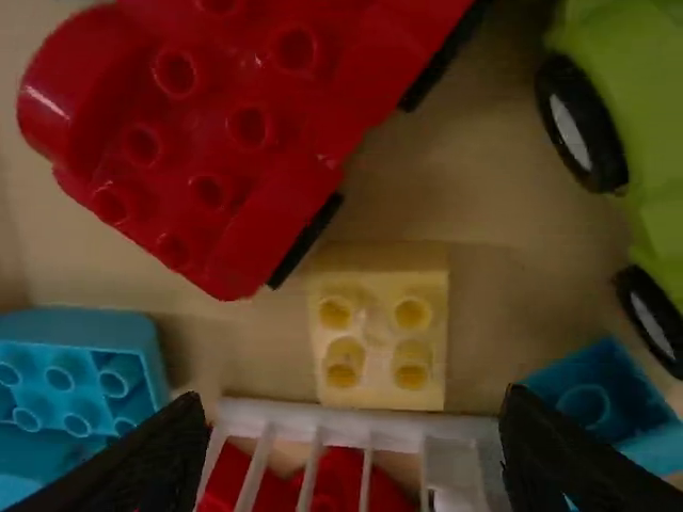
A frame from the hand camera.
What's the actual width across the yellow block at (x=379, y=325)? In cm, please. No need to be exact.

Best guess: 3 cm.

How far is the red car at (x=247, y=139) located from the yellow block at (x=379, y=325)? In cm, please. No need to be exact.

That's roughly 5 cm.

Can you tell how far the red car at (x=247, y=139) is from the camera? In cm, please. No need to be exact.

8 cm, roughly.

